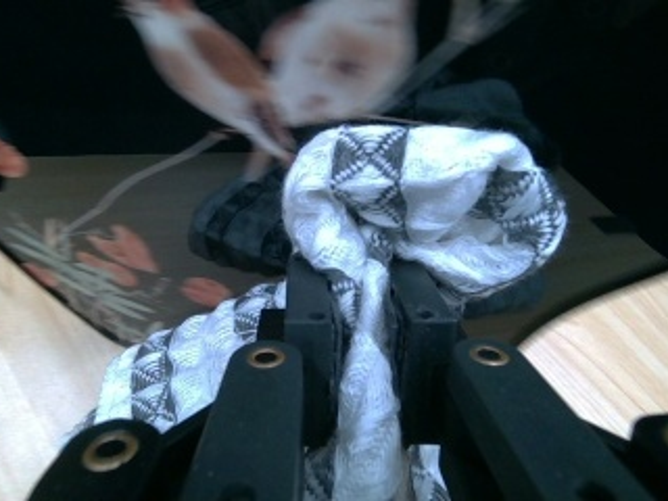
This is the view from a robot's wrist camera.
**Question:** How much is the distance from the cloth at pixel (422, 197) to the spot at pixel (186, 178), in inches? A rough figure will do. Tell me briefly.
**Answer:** The distance is about 2 inches.

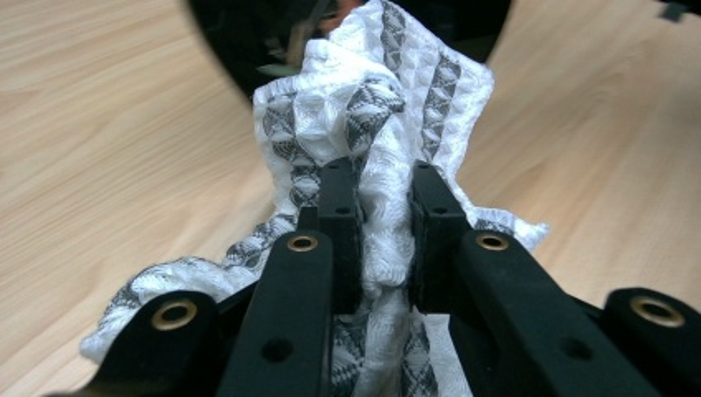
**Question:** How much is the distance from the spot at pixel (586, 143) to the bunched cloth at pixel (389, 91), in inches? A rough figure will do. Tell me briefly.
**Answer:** The distance is about 9 inches.

